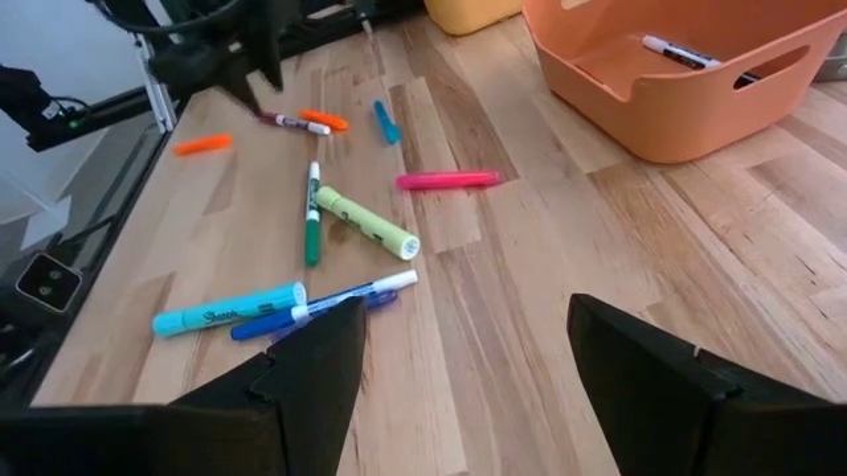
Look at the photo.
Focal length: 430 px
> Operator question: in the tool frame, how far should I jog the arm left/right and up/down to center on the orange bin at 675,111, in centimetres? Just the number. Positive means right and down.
[+13.6, -3.7]
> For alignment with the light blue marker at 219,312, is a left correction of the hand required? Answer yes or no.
yes
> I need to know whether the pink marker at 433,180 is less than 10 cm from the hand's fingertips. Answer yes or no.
no
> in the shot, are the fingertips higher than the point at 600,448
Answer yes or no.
yes
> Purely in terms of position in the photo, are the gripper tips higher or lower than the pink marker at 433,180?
lower
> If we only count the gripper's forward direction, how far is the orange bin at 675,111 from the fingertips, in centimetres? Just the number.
17.3
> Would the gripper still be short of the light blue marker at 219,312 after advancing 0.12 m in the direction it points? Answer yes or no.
yes
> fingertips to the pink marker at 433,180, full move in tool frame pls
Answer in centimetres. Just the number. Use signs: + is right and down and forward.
[-1.0, +2.4, +25.2]
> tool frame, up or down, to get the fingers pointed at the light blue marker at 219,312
down
